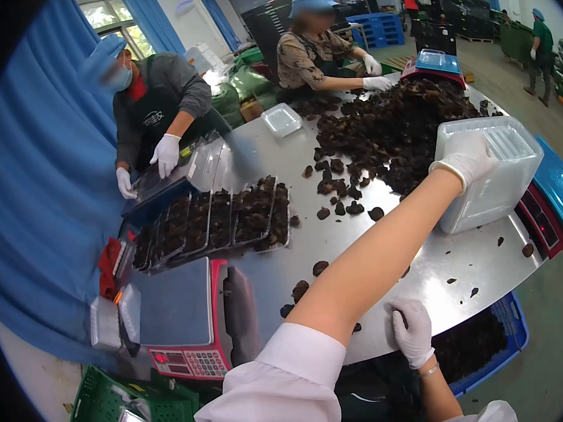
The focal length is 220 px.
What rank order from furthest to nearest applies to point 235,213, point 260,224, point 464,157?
point 235,213 → point 260,224 → point 464,157

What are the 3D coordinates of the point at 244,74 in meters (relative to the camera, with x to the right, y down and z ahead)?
(-0.538, -1.814, 2.451)

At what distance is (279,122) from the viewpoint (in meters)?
0.896

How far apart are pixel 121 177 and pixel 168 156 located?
0.318 m

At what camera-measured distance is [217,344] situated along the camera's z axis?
0.402 metres

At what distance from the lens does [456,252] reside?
0.360 meters

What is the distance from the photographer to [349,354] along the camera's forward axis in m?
0.350

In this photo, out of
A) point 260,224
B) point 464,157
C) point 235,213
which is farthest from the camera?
point 235,213

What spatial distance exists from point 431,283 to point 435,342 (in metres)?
0.825

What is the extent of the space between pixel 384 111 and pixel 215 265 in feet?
2.182

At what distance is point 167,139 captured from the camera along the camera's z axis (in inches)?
28.40

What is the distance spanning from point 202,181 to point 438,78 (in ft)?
3.837

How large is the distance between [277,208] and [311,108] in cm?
53.3

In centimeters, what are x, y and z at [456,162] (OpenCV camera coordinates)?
(20.4, -5.9, 18.9)

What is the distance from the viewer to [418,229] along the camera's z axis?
0.188m

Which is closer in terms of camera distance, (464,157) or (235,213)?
(464,157)

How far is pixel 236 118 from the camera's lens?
214.8 cm

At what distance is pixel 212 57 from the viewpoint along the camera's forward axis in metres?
2.599

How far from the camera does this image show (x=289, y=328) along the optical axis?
0.178 metres

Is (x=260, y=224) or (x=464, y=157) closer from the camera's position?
(x=464, y=157)

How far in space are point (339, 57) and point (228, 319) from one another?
4.319 ft

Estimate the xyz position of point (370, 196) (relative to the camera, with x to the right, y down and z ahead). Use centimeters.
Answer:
(23.2, -3.9, 53.5)
